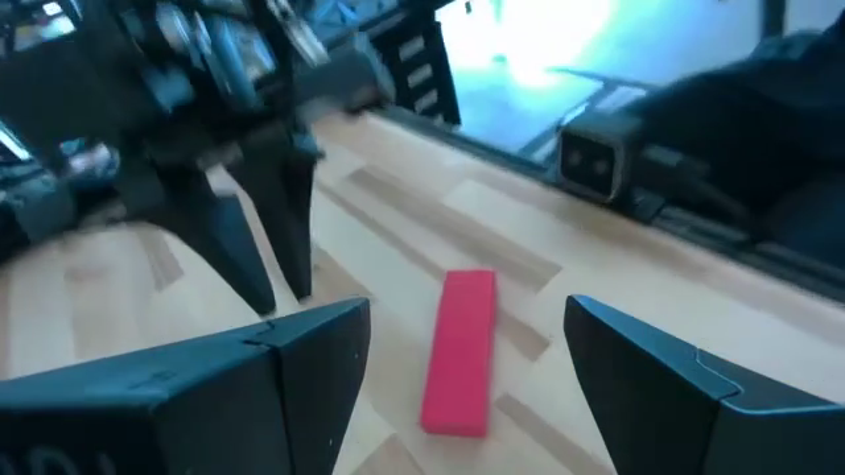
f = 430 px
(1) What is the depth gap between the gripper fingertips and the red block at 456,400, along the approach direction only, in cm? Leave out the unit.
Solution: 6.4
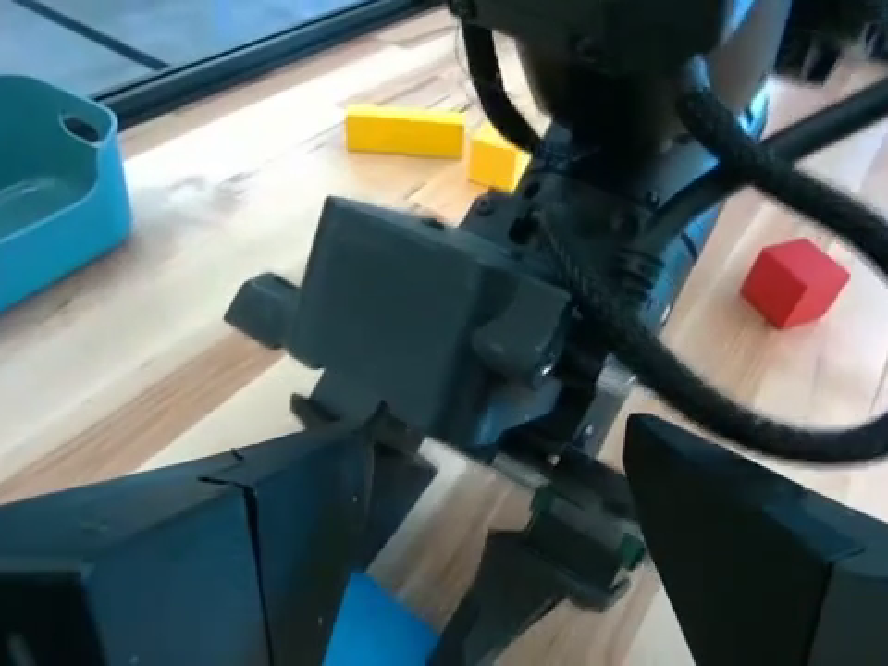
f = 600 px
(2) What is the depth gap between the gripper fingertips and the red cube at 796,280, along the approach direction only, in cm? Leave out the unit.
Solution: 17.8
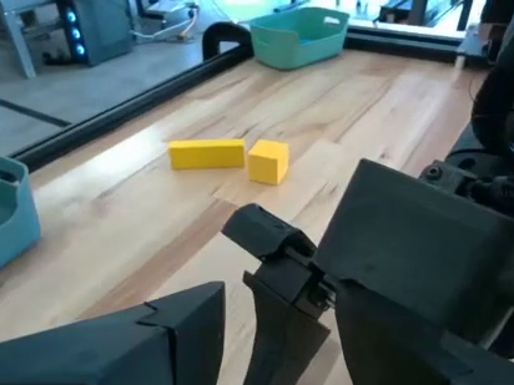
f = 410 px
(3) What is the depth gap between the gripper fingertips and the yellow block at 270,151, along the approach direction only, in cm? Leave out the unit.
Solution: 28.7
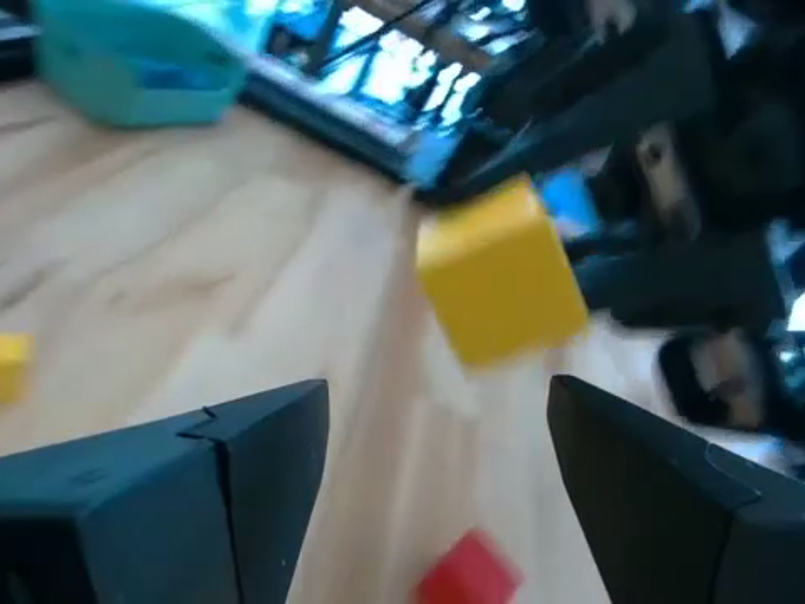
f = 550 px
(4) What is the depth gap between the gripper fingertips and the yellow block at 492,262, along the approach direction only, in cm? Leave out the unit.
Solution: 1.6
